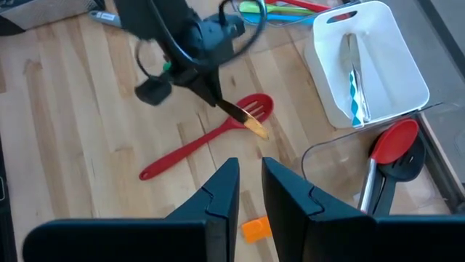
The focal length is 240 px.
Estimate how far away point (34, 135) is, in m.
0.437
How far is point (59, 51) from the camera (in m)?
0.473
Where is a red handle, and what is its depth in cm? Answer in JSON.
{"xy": [160, 166], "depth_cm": 41.1}
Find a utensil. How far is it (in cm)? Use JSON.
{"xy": [256, 102], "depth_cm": 44.1}
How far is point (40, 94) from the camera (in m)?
0.454
